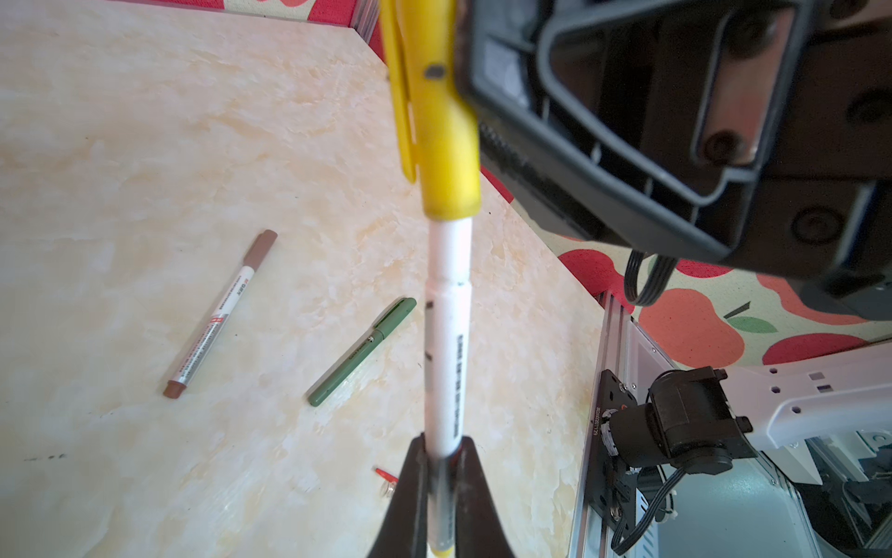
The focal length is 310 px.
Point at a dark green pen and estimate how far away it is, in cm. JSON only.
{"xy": [401, 310], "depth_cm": 32.4}
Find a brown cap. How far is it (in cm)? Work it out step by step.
Position in the image: (267, 237)
Endpoints: (248, 266), (271, 230)
Size in the image = √((271 - 248)² + (266 - 230)²) = 43 px
Physical size ≈ 3.7 cm
Depth = focal length × physical size / size in the image = 310 × 3.7 / 43 = 26.7 cm
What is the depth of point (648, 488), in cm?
39.8
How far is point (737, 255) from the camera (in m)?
0.075
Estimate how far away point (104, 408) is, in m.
0.184
